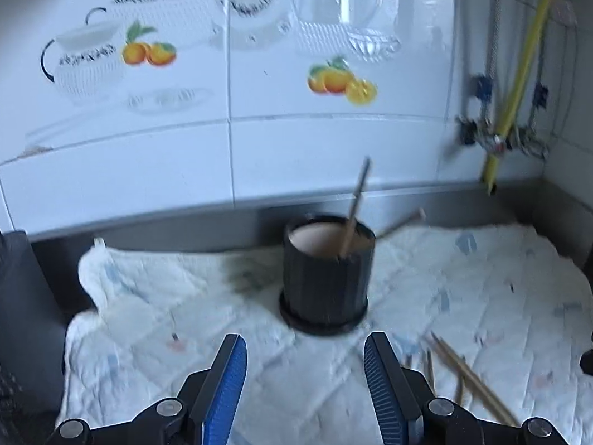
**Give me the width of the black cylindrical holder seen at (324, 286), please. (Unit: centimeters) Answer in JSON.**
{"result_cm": 9.7}

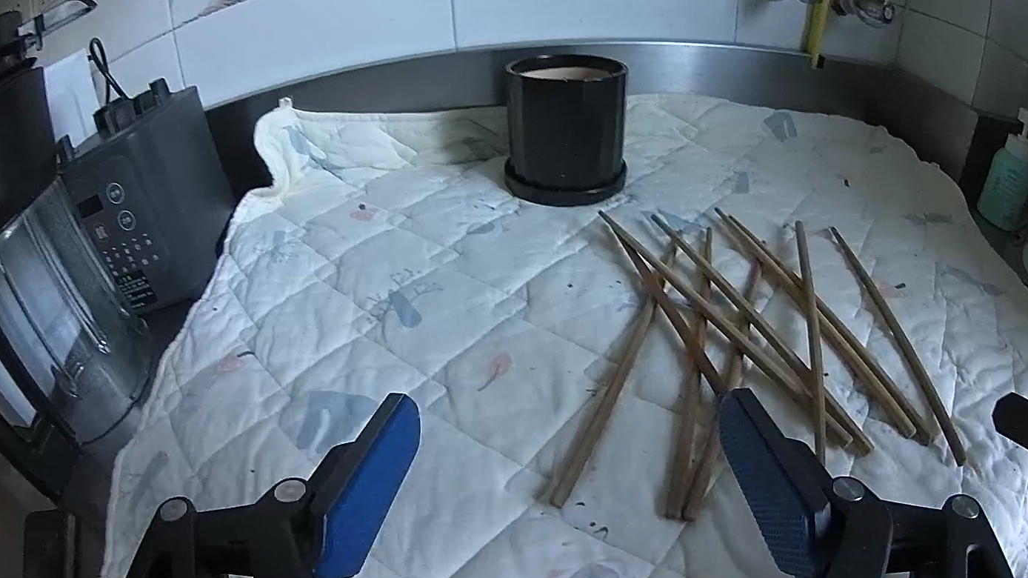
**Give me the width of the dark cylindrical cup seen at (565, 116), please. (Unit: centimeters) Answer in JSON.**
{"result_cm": 9.7}

